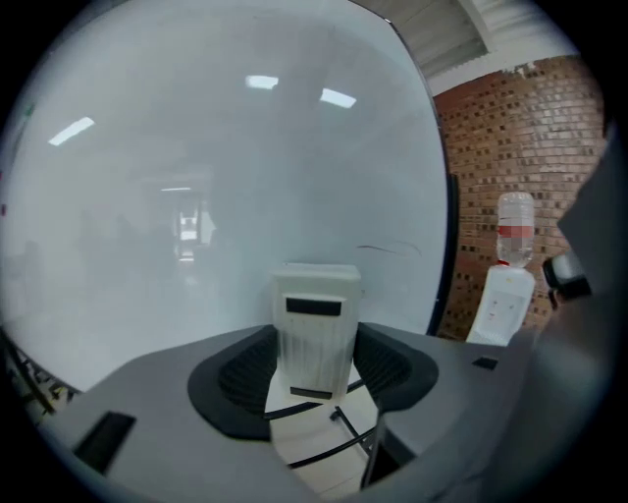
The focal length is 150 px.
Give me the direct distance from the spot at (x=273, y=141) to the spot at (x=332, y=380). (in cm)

18.5

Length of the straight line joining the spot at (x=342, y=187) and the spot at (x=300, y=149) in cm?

5.0

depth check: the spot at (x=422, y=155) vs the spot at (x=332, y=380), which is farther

spot at (x=422, y=155)

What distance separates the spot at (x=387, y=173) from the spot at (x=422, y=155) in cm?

10.1

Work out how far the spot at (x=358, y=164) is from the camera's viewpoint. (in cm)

13.3

